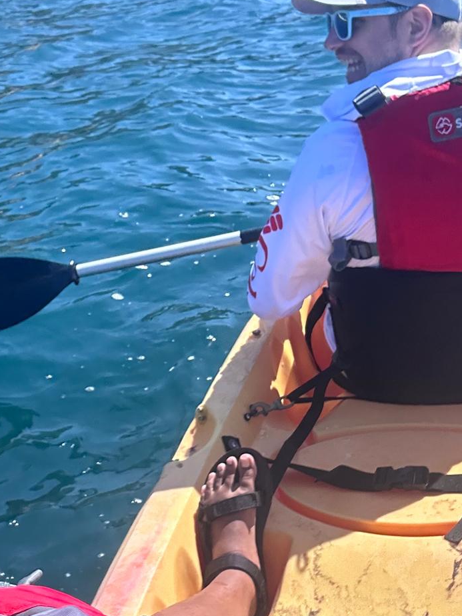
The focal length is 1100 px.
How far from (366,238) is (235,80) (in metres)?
5.48

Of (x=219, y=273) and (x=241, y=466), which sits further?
(x=219, y=273)

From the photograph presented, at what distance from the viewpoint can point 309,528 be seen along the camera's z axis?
9.40 ft

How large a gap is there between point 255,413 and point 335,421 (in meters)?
0.26

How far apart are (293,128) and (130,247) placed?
6.36 feet

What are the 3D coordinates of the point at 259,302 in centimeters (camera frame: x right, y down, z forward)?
(8, -2, 318)

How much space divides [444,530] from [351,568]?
0.82 ft

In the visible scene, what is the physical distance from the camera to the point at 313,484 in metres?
3.00

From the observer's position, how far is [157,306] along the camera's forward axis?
16.3ft

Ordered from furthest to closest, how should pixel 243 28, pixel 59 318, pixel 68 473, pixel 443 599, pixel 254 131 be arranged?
pixel 243 28
pixel 254 131
pixel 59 318
pixel 68 473
pixel 443 599

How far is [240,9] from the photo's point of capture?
33.6ft

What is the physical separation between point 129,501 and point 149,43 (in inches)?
249

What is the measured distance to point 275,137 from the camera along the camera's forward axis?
6915mm

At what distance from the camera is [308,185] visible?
2.85 m

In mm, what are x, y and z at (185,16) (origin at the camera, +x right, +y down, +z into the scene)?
(-420, -2704, 10118)

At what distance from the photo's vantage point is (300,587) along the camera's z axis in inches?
107

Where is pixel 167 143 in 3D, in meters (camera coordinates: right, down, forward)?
(-0.40, -1.05, 6.96)

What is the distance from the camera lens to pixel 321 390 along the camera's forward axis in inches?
126

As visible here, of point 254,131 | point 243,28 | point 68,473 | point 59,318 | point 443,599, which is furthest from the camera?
point 243,28

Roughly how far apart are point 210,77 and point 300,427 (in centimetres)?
562

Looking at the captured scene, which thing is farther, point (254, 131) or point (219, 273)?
point (254, 131)

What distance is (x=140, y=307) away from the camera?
195 inches
